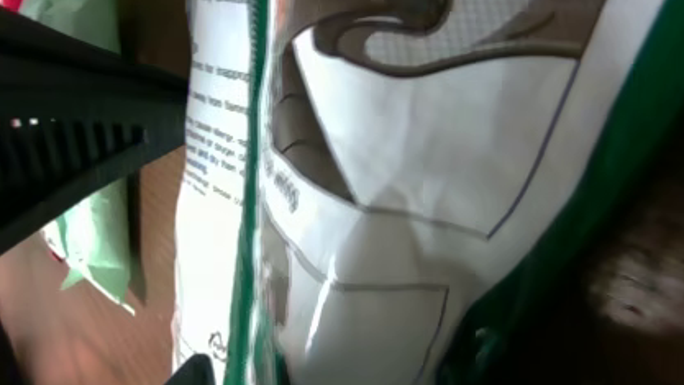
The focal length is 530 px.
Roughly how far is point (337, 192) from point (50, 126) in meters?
0.093

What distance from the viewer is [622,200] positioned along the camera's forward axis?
7.1 centimetres

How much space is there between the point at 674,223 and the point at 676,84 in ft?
0.055

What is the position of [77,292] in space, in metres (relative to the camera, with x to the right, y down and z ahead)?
(-0.147, 0.056, 0.288)

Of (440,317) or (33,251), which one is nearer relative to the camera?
(440,317)

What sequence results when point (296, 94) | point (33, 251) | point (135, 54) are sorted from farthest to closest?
1. point (33, 251)
2. point (135, 54)
3. point (296, 94)

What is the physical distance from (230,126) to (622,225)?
0.268 feet

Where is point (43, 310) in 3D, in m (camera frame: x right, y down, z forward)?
(-0.216, 0.086, 0.372)

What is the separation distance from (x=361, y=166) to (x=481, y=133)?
0.018 metres

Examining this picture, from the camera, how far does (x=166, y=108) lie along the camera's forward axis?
5.69 inches

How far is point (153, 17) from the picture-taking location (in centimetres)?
17.2

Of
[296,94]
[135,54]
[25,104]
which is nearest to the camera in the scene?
[296,94]

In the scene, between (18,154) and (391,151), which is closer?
(391,151)

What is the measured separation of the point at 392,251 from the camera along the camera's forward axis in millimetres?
80

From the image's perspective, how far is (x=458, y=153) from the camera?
0.246 feet

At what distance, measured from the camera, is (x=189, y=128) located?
0.136 metres

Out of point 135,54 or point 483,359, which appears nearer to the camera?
point 483,359

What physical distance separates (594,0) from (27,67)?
0.120 metres

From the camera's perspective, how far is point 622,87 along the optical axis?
0.219ft

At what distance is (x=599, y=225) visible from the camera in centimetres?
7.4

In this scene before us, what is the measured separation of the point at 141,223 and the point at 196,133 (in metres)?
0.083

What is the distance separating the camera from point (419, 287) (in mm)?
79

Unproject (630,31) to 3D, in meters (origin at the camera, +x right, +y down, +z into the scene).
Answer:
(0.034, -0.019, 0.064)
